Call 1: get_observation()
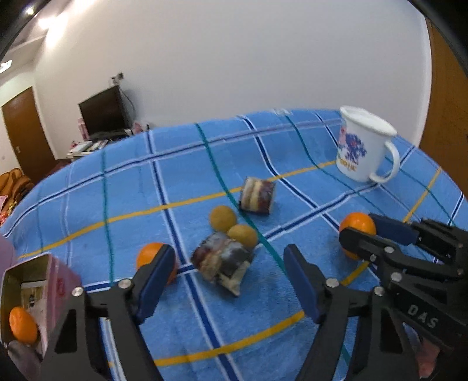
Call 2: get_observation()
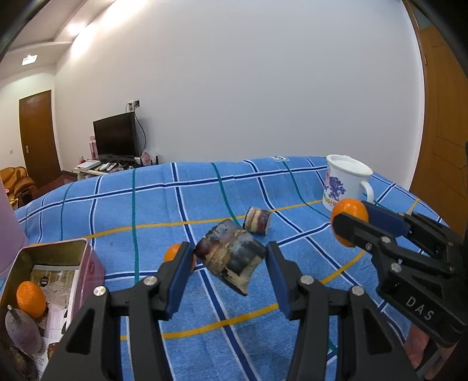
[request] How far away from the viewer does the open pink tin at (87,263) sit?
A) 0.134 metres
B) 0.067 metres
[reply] A)
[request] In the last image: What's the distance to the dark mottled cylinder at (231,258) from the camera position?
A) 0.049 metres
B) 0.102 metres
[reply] B)
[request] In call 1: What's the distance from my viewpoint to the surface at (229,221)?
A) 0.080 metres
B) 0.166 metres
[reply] B)
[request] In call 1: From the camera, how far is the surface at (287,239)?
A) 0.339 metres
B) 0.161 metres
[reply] B)
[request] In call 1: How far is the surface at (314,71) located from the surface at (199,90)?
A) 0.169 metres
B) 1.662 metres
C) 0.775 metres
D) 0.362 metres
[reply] C)
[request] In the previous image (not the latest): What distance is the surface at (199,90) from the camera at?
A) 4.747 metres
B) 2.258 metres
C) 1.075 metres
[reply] C)
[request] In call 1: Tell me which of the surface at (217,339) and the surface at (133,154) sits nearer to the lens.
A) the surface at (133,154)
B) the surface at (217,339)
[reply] B)
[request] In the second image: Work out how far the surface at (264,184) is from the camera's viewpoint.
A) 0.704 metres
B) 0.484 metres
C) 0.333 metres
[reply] C)
